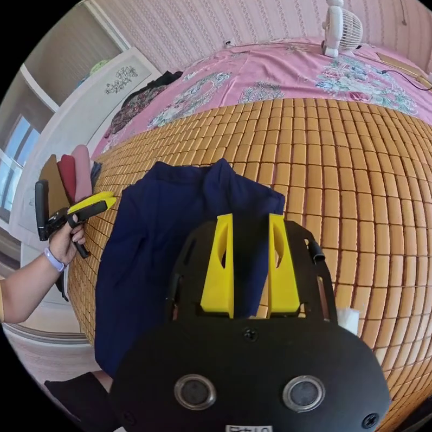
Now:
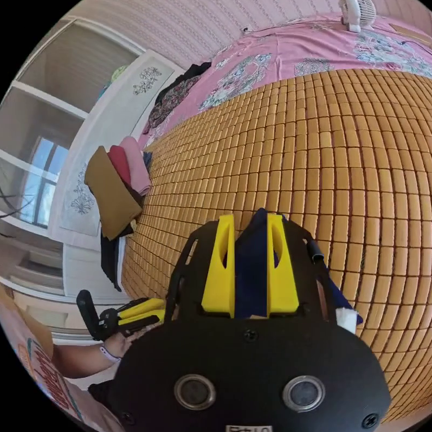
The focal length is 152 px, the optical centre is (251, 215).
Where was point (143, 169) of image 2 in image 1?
[88, 184]
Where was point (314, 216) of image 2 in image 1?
hidden
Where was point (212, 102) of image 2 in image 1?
[159, 121]
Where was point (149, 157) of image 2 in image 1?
[98, 168]
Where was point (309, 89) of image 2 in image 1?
[242, 120]
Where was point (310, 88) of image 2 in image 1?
[244, 119]
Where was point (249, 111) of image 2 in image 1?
[178, 142]
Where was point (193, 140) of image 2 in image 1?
[130, 163]
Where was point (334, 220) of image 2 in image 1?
hidden
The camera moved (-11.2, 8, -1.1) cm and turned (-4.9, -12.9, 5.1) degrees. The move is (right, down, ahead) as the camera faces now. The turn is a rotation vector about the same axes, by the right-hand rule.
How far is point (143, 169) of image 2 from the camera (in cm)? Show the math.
In image 1: (88, 184)
Lens distortion: too large to triangulate
Depth by eye ≈ 51.7 cm
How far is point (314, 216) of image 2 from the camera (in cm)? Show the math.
In image 1: hidden, so can't triangulate
Depth by eye ≈ 21.3 cm
